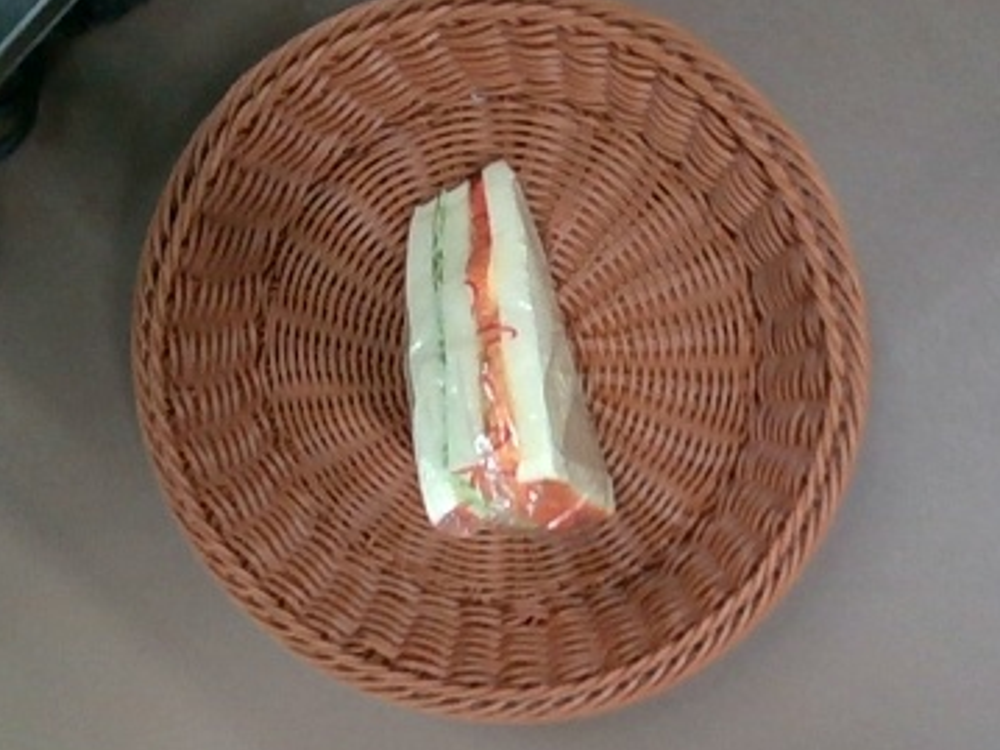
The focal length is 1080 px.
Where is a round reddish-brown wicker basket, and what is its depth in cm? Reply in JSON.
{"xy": [756, 492], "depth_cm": 45.1}
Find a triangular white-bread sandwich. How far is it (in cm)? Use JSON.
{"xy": [497, 363], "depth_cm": 37.6}
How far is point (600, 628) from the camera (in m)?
0.469
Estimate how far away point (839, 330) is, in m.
0.408
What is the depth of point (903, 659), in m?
0.492
